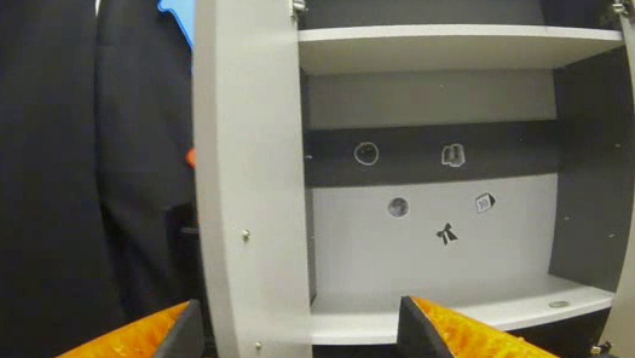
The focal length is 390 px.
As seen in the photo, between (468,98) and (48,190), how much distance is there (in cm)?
83.9

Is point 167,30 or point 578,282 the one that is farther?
point 167,30

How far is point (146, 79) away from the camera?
828 mm

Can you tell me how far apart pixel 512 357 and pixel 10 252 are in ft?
2.659

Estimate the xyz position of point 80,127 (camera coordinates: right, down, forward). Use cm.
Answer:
(-54.2, -11.9, 75.0)

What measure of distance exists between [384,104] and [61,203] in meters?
0.703

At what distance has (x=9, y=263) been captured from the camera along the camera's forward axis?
21.85 inches

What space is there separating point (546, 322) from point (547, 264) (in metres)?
0.254

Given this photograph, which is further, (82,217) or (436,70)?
(82,217)

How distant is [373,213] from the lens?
24.18 inches

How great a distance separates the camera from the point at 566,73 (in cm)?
50.3

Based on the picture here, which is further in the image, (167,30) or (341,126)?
(167,30)

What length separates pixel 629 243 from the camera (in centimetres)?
34.1

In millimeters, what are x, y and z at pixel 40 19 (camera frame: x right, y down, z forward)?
(-592, -362, 589)

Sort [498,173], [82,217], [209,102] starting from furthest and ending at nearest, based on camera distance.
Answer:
1. [82,217]
2. [498,173]
3. [209,102]

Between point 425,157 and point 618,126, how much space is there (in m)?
0.308

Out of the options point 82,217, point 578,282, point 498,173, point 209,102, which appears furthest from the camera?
point 82,217

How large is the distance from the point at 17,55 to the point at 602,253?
1.075 m

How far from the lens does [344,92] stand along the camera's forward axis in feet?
1.973

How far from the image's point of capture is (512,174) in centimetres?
58.7

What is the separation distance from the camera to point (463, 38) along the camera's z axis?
0.357 metres

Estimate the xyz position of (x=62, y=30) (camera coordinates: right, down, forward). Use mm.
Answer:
(-575, -357, 657)

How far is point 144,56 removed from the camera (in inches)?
32.38
